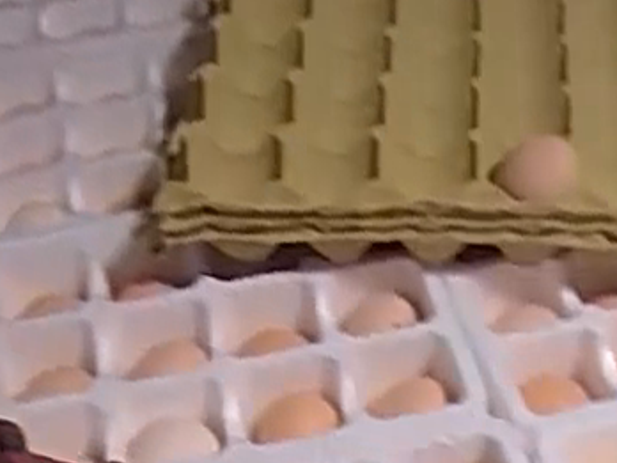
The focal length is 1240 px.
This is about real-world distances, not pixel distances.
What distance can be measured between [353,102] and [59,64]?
254mm

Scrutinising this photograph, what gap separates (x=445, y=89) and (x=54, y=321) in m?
0.252

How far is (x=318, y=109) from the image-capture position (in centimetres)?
73.3

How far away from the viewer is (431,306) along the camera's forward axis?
0.687 m

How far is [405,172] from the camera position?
0.674m

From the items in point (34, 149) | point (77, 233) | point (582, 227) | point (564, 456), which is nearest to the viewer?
point (564, 456)

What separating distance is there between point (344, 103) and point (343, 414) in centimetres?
19.5

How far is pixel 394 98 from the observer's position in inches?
27.91

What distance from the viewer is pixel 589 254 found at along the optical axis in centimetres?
65.5

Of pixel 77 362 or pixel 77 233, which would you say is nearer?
pixel 77 362

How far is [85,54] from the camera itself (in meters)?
0.895

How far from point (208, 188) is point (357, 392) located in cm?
13.2

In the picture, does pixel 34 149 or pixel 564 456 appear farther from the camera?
pixel 34 149

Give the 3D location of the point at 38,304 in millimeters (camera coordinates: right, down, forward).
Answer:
(-153, 42, 731)

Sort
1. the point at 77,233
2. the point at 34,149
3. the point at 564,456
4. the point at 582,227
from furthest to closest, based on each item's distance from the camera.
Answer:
the point at 34,149, the point at 77,233, the point at 582,227, the point at 564,456

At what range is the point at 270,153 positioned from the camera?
2.230ft

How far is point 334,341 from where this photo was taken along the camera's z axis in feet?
2.139

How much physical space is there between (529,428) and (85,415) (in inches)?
8.65

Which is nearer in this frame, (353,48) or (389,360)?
(389,360)

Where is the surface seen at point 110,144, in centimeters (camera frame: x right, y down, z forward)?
(-12.6, -5.6, 83.0)

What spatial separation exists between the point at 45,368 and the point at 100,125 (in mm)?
231

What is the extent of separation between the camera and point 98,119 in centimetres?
85.8

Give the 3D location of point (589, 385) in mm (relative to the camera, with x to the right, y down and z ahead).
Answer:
(143, 78, 618)
